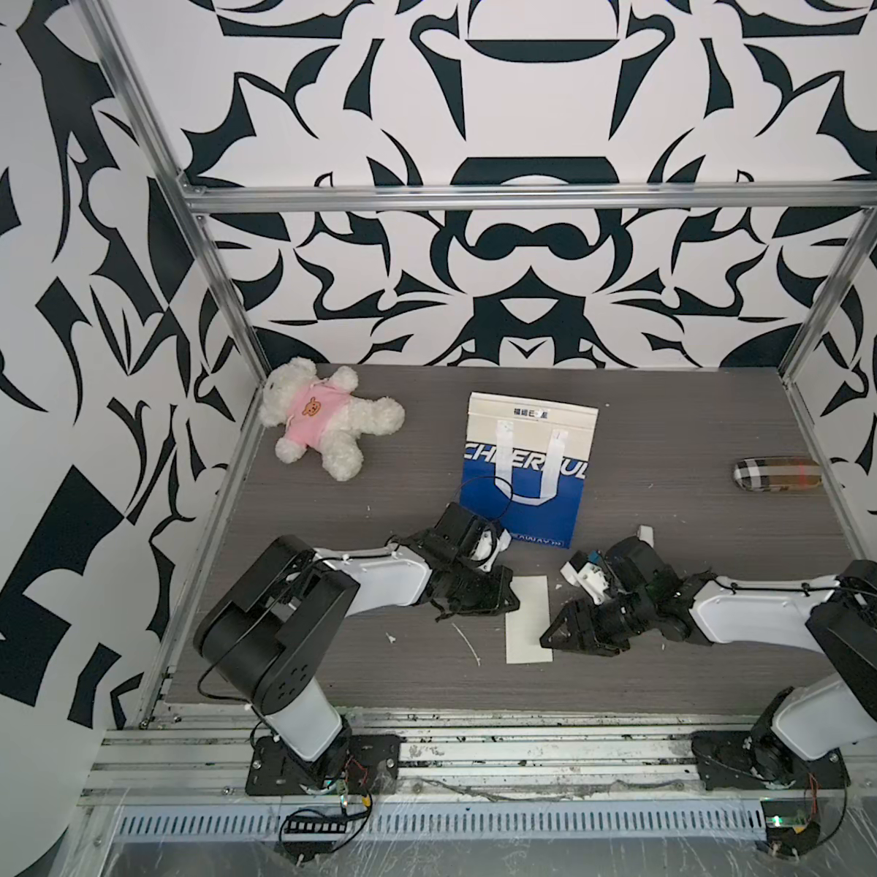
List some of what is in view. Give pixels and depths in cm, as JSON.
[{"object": "black electronics board", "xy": [301, 824], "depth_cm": 73.6}]
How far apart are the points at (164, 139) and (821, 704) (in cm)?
117.0
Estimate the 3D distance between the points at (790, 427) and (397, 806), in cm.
99.0
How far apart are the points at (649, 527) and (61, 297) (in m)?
0.921
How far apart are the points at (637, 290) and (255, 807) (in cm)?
104.9
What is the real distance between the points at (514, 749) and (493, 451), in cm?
42.2
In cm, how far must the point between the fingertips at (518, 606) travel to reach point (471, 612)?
9.9
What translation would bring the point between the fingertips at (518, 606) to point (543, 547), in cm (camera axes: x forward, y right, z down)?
4.1, 4.3, -8.7
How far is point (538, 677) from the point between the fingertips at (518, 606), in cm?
10.8
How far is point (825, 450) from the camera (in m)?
1.155
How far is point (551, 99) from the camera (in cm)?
84.5
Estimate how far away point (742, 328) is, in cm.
118.6
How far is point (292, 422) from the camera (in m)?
1.068
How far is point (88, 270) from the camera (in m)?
0.760
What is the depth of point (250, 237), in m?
1.008
